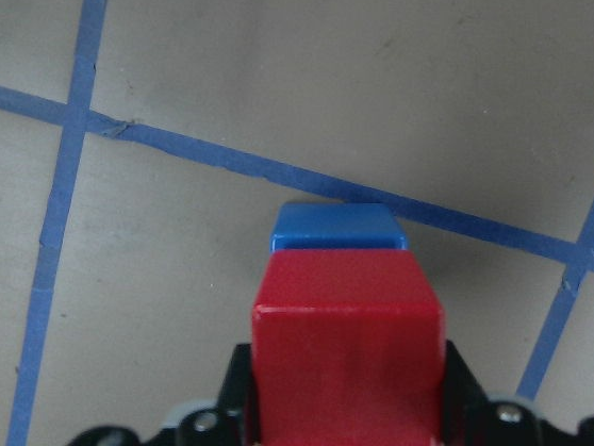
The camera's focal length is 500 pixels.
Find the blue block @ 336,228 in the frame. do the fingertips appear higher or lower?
lower

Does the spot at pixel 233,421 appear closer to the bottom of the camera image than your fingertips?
yes

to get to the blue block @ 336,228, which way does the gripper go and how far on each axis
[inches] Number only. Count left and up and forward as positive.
[0.0, 1.6, 1.2]

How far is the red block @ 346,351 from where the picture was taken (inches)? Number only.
5.2

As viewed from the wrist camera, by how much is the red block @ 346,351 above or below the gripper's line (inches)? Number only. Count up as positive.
0.7

